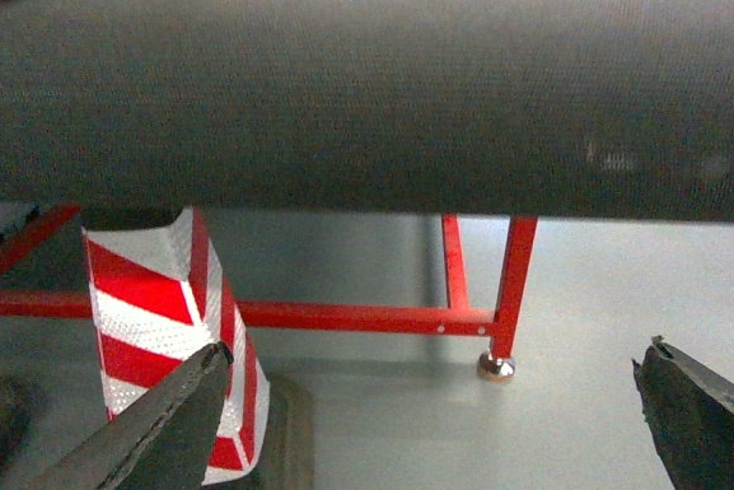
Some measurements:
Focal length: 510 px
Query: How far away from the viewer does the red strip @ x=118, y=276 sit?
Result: Maybe 61.3cm.
